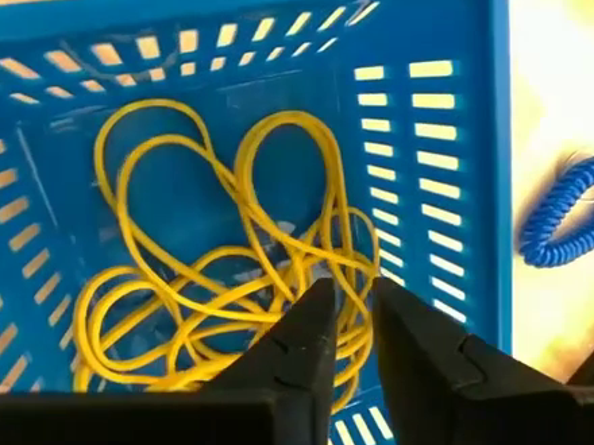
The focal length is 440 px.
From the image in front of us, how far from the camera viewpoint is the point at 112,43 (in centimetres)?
7.8

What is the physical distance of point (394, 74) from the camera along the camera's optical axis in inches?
4.33

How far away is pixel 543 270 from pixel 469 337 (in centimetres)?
13.4

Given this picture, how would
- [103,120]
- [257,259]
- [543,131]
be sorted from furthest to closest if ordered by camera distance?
[543,131]
[257,259]
[103,120]

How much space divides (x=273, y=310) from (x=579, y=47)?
146 millimetres

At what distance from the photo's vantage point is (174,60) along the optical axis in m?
0.095

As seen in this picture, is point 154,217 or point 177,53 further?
point 154,217

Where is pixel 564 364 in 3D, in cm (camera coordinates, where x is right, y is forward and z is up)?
(12.9, 20.2, -6.9)

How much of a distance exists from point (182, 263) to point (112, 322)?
27 millimetres

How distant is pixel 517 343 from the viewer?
190 mm

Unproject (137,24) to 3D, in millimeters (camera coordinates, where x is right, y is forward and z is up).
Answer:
(-26, 72, 32)

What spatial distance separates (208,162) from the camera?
0.130m

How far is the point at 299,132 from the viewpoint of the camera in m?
0.135

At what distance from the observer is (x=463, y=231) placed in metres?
0.105

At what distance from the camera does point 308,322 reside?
0.258 ft

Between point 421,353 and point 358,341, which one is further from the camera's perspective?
point 358,341

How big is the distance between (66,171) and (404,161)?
9.1 cm

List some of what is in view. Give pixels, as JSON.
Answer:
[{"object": "yellow rubber bands", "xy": [344, 263]}, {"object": "blue coiled ring", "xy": [581, 209]}]
